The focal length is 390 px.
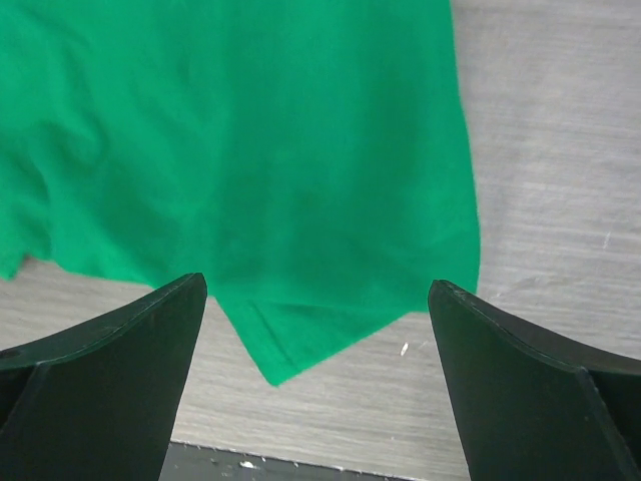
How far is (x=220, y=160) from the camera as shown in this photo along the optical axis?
20.1 cm

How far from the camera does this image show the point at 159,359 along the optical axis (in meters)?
0.109

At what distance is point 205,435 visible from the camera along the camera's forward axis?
0.870 ft

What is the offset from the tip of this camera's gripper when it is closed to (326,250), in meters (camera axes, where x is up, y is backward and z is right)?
(0.012, -0.066, 0.005)

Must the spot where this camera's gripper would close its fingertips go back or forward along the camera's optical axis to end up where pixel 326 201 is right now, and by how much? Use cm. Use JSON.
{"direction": "forward", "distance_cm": 5.6}

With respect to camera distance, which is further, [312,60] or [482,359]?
[312,60]

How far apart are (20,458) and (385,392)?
0.211m

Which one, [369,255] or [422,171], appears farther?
[369,255]

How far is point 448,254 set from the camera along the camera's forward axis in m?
0.212

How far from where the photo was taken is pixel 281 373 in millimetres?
242

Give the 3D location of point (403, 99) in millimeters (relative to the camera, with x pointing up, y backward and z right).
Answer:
(67, -186, 39)

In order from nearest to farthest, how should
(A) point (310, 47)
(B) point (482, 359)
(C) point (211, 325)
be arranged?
(B) point (482, 359) < (A) point (310, 47) < (C) point (211, 325)

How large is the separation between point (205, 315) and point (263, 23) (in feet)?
0.543

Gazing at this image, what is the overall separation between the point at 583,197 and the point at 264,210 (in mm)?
170

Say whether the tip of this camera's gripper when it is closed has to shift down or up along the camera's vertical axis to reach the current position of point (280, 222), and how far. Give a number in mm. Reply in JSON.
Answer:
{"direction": "up", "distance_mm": 27}

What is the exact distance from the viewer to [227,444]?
266mm

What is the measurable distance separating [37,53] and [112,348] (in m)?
0.186

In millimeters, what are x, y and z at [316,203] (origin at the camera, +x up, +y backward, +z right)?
(19, -206, -3)

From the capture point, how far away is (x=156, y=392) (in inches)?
4.21

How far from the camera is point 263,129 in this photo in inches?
7.61

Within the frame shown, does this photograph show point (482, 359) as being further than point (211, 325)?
No

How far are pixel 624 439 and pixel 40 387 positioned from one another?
0.297 ft

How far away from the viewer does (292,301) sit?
0.707 feet

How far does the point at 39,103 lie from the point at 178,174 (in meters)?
0.078

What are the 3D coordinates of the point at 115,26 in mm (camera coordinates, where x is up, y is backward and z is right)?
(105, -190, -101)

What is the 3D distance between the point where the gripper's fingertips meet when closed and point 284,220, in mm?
71

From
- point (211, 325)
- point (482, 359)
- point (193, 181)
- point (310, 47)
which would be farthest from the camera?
point (211, 325)
